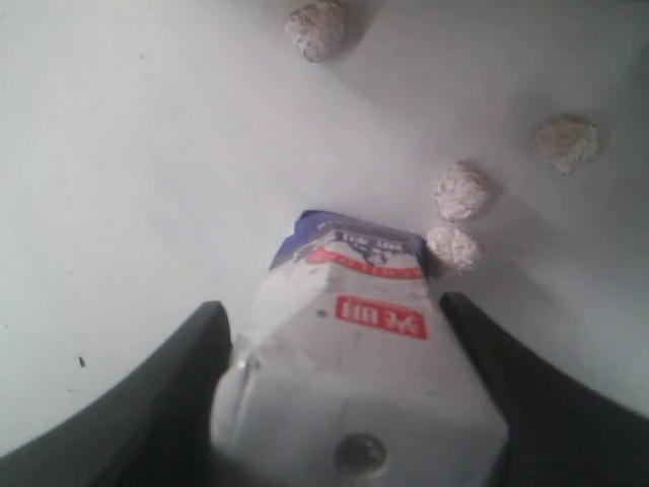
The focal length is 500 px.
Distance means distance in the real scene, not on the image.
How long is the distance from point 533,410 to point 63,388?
188 mm

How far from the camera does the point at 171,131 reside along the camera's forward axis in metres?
0.173

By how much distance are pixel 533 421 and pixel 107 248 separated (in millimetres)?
160

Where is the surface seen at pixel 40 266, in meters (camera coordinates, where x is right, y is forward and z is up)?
(-0.105, 0.188, -0.017)

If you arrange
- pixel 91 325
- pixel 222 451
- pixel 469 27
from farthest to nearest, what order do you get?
pixel 91 325, pixel 469 27, pixel 222 451

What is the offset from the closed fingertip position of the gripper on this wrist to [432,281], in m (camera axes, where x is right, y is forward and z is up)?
(0.037, 0.056, 0.013)

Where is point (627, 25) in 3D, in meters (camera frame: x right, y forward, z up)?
(0.093, 0.155, 0.060)

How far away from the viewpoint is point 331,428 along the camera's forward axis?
0.069 meters

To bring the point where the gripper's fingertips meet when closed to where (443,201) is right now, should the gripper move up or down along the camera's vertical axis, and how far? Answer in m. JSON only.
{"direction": "up", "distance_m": 0.040}

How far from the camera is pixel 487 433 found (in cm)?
7.0

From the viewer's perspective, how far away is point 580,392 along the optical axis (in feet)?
0.233

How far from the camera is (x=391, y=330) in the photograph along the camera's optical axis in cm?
8.3

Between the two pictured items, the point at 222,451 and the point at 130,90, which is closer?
the point at 222,451

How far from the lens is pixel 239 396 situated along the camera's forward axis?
70 mm

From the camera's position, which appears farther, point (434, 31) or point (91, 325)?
point (91, 325)

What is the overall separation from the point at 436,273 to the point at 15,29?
0.543 feet

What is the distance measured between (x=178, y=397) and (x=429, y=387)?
0.121ft

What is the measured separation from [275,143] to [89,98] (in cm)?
6.6

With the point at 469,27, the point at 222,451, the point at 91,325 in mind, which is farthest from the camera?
the point at 91,325

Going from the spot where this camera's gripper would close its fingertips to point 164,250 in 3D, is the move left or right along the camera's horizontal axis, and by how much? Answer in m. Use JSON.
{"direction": "left", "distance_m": 0.059}

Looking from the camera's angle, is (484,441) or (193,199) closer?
(484,441)

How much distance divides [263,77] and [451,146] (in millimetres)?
67

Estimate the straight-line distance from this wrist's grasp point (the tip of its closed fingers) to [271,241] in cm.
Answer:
6.7

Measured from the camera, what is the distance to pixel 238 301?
0.602ft

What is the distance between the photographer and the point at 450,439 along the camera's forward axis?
0.229 feet

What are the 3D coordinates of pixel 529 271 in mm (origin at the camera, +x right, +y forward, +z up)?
(71, 173, -17)

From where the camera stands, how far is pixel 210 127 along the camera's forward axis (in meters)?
0.172
